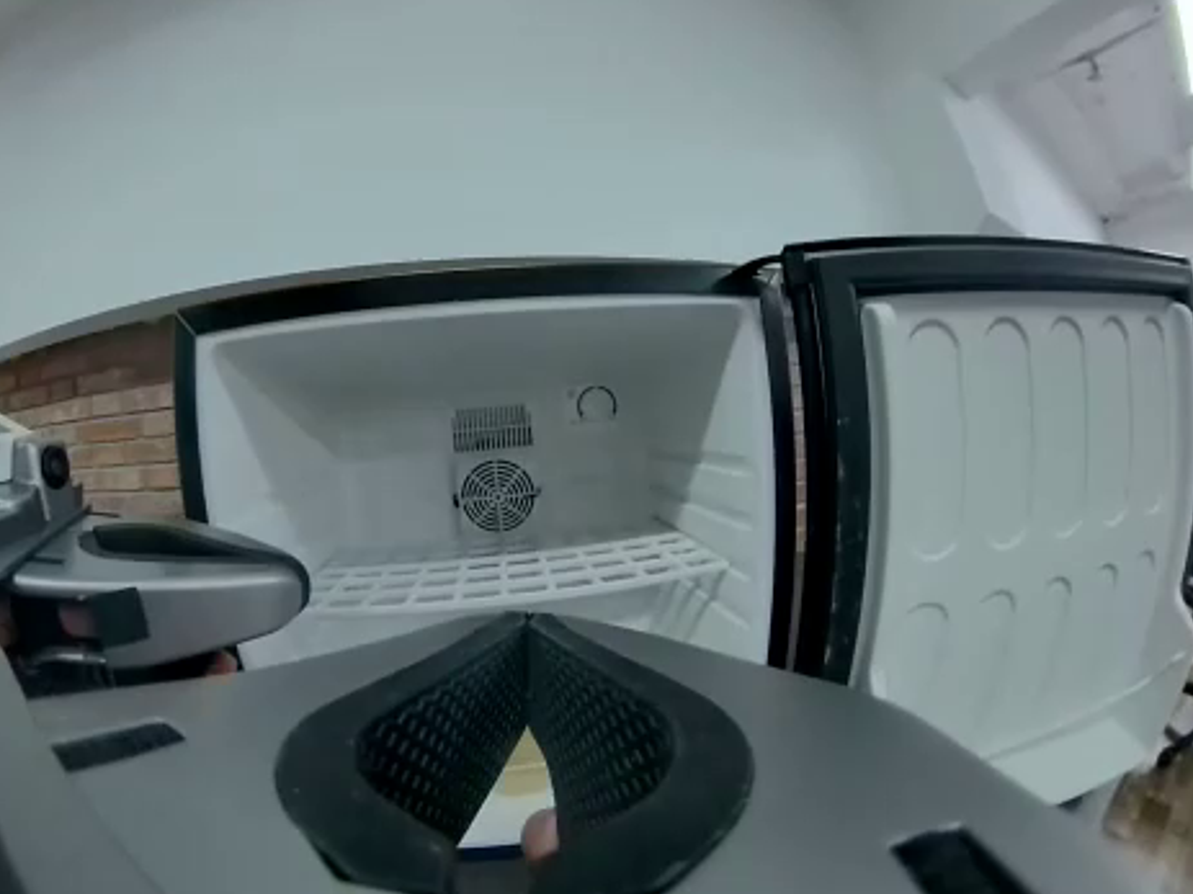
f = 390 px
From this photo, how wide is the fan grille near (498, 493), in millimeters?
Around 82 mm, I'd say.
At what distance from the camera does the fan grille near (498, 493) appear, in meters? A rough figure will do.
I'd estimate 0.43 m.
